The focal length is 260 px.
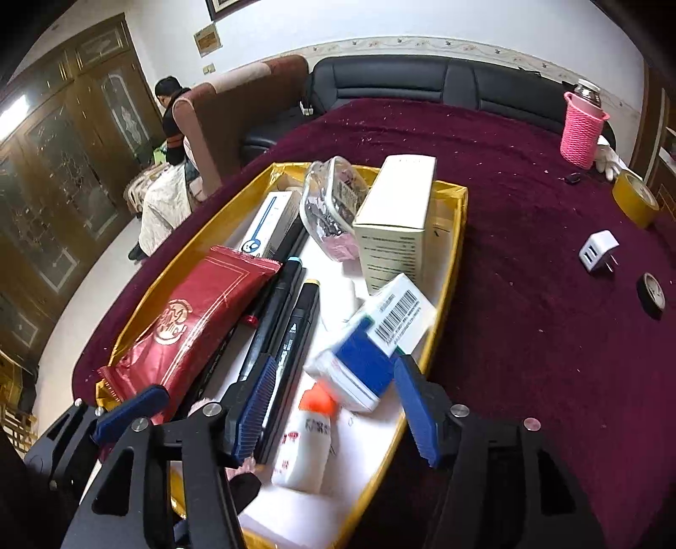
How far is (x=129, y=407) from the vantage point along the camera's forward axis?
10.0 cm

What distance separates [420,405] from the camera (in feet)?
0.27

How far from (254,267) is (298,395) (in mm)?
104

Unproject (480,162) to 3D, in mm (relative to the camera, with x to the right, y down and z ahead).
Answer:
(217, -192, 307)

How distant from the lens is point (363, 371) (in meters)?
0.12

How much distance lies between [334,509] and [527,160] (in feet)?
1.67

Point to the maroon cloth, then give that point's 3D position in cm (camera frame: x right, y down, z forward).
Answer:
(528, 338), at (15.1, 3.6, 15.8)

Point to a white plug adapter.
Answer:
(598, 254)

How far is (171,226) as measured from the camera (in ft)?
4.93

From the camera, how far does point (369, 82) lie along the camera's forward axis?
109.6 centimetres

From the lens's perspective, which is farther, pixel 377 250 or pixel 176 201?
pixel 176 201

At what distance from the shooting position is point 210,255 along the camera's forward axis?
214mm

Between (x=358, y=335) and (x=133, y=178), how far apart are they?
327.1cm

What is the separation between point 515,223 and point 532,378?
0.567 feet

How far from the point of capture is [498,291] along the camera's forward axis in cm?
18.7

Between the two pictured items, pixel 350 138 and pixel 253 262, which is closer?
pixel 253 262

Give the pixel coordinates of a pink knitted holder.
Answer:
(582, 130)

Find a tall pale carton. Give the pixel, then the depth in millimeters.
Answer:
(396, 228), 137 millimeters

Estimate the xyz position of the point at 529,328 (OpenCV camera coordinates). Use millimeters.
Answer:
(154, 29, 162)

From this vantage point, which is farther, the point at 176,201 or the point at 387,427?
the point at 176,201

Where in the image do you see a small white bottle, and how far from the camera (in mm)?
(302,447), 120 mm

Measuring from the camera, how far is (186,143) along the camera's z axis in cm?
108.5
